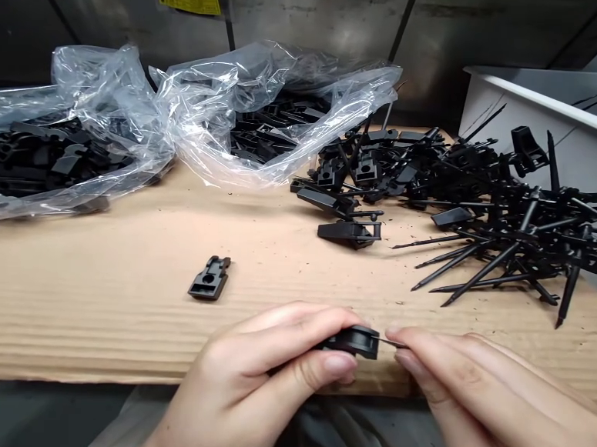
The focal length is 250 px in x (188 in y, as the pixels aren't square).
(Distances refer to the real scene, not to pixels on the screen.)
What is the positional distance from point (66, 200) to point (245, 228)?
0.154 meters

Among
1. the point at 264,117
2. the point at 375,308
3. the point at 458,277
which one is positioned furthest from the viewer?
the point at 264,117

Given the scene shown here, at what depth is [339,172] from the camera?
22.8 cm

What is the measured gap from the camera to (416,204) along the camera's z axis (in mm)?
260

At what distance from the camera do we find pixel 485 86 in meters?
0.327

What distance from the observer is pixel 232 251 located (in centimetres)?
21.3

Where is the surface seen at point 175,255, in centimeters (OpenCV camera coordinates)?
(-10.2, 3.4, 20.9)

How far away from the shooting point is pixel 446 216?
0.749ft

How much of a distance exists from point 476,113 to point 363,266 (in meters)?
0.367

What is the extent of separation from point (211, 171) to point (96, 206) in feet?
0.394

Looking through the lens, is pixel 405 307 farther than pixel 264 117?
No

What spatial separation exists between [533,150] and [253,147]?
29.9cm

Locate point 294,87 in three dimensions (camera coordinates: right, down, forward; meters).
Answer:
(-0.007, -0.299, 0.376)

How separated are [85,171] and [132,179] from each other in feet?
0.212

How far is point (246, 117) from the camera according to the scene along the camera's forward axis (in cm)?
34.7

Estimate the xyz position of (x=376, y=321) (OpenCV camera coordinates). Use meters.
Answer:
(0.054, 0.089, 0.180)

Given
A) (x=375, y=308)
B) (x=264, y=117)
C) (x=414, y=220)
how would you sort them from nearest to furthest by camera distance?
(x=375, y=308) → (x=414, y=220) → (x=264, y=117)

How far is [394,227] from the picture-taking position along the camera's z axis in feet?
0.792

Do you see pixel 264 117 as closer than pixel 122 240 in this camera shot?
No

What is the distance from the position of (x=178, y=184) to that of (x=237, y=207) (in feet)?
0.274

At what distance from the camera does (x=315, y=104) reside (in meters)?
0.358

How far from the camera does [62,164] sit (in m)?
0.208

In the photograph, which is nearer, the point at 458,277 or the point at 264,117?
the point at 458,277
